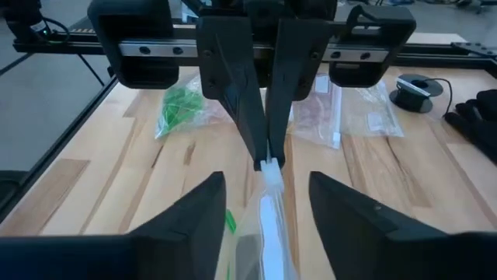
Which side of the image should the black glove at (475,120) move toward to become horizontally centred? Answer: left
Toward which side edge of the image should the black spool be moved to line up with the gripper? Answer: left
